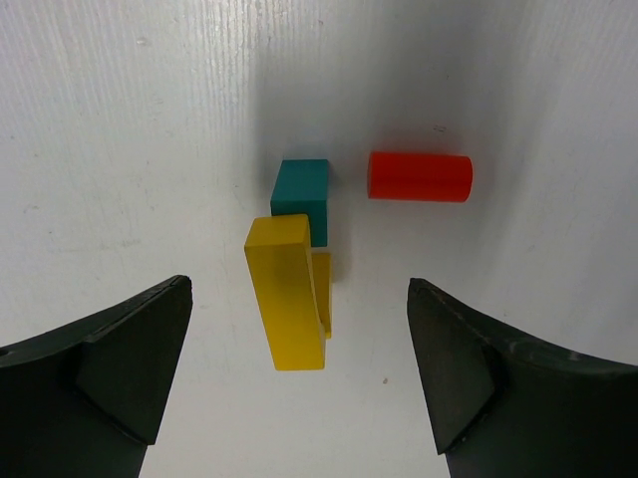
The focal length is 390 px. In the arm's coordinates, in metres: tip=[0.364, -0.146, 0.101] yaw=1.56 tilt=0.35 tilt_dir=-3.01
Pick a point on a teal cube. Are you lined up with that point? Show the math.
Teal cube: at (300, 193)
Spot straight below the gripper: (300, 266)
Gap right in the image ~ -0.003 m
Gap up in the image ~ 0.018 m
Image right, in the arm's axes = (cos(yaw), sin(yaw)) = (cos(1.56), sin(1.56)) = (0.011, 1.000)
Image up, in the arm's axes = (-sin(yaw), cos(yaw)) = (-1.000, 0.011)
Move = gap right * image right + gap up * image up = -0.003 * (0.011, 1.000) + 0.018 * (-1.000, 0.011) = (-0.018, -0.003) m
Goal = tip + move = (0.364, -0.146) + (-0.018, -0.003) = (0.346, -0.149) m
Distance to move = sqrt((-0.018)**2 + (-0.003)**2) = 0.018 m
Lined up (within 0.02 m)? 0.018 < 0.02, so yes
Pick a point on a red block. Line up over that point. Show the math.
Red block: at (404, 176)
Spot straight below the gripper: (300, 266)
Gap right in the image ~ 0.047 m
Gap up in the image ~ 0.019 m
Image right, in the arm's axes = (cos(yaw), sin(yaw)) = (cos(1.56), sin(1.56)) = (0.011, 1.000)
Image up, in the arm's axes = (-sin(yaw), cos(yaw)) = (-1.000, 0.011)
Move = gap right * image right + gap up * image up = 0.047 * (0.011, 1.000) + 0.019 * (-1.000, 0.011) = (-0.018, 0.047) m
Goal = tip + move = (0.364, -0.146) + (-0.018, 0.047) = (0.346, -0.099) m
Distance to move = sqrt((-0.018)**2 + 0.047**2) = 0.050 m
Lined up before moving (within 0.02 m)? 0.050 >= 0.02, so no
